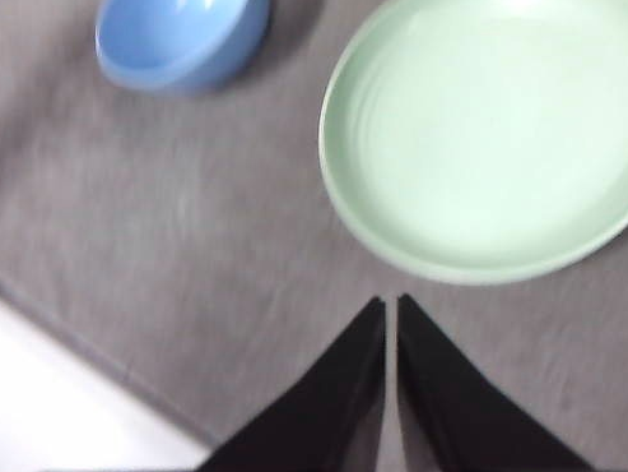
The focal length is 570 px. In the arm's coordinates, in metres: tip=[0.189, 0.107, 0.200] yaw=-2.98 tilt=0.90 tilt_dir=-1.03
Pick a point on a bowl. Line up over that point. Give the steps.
Bowl: pixel (184, 4)
Where the gripper would land: (548, 390)
Offset right in the picture ≈ -0.253 m
Offset up in the picture ≈ 0.297 m
Picture right, in the arm's axes = (cos(yaw), sin(yaw)) = (cos(-2.98), sin(-2.98)) = (-0.987, -0.161)
Picture up, in the arm's axes = (-sin(yaw), cos(yaw)) = (0.161, -0.987)
Move = offset right × picture right + offset up × picture up = -0.253 × (-0.987, -0.161) + 0.297 × (0.161, -0.987) = (0.298, -0.252) m
Goal = tip + move = (0.189, 0.107) + (0.298, -0.252) = (0.487, -0.145) m
Length of the move = √(0.298² + (-0.252)²) = 0.390 m
Lined up before the move (within 0.02 m)? 0.390 ≥ 0.02, so no
